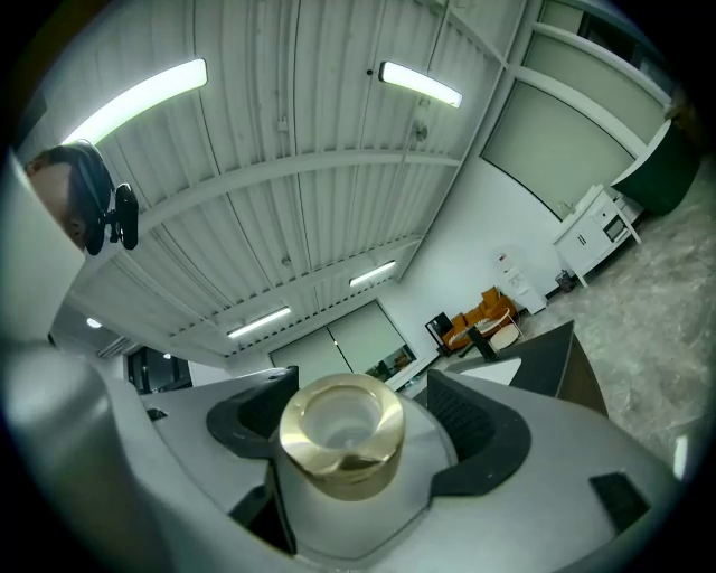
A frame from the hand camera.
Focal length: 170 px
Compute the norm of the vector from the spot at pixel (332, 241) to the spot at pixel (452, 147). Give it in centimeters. 268.6
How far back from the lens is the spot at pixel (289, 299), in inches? 131.1
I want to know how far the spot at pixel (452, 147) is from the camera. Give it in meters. 2.208
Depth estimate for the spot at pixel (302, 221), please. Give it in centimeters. 206.8
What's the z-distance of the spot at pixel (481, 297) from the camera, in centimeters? 333.2
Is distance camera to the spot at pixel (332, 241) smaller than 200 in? Yes
